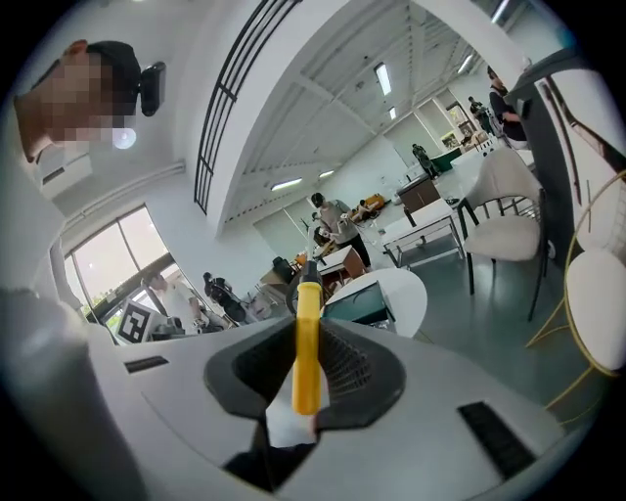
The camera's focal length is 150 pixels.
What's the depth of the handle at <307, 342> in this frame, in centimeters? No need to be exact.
Around 10 centimeters.
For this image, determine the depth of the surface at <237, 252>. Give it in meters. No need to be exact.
Around 3.91 meters.
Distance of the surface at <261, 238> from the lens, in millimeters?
Around 4577 millimeters.
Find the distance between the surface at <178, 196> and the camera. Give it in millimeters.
Around 3189 millimeters.
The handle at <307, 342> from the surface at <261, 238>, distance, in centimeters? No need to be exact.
Around 476 centimeters.
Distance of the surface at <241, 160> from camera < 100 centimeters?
Nope.
